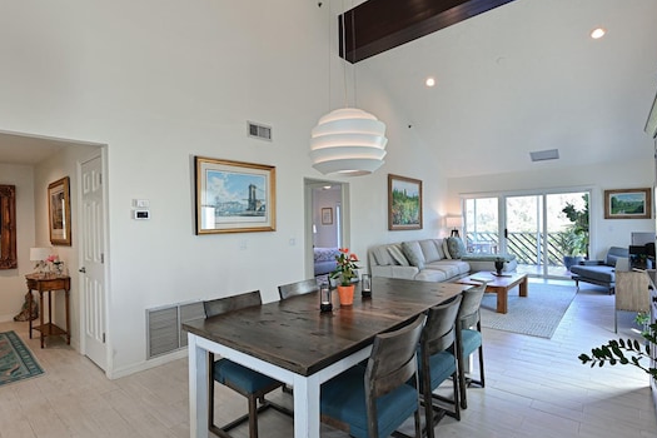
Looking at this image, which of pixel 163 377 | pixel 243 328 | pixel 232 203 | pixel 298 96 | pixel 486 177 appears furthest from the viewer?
pixel 486 177

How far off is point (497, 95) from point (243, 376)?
628 cm

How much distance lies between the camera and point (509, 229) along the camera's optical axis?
8.44 meters

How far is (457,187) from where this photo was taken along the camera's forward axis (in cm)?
908

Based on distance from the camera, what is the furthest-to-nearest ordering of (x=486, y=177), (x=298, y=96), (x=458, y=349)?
(x=486, y=177)
(x=298, y=96)
(x=458, y=349)

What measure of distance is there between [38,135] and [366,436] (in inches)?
128

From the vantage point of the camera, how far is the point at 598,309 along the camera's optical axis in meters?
5.20

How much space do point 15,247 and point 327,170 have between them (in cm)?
530

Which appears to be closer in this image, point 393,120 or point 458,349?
point 458,349

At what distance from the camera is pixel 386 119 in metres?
6.73

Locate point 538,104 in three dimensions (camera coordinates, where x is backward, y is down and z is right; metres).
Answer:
(-6.32, -1.98, 3.65)

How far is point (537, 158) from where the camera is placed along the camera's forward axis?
299 inches

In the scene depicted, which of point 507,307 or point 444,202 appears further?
point 444,202

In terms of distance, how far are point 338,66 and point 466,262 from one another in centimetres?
445

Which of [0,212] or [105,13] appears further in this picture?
[0,212]

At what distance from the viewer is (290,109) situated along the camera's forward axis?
4872mm

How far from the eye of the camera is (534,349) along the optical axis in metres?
3.68

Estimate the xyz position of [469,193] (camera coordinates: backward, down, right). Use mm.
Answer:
(-8903, -621, 3489)

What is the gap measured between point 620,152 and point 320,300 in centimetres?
741

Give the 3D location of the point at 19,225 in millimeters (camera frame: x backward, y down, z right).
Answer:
(-5274, 107, -4507)

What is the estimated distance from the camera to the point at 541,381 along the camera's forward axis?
2.97 m

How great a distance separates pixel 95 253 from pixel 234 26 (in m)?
2.87

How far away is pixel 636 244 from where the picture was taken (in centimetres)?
662
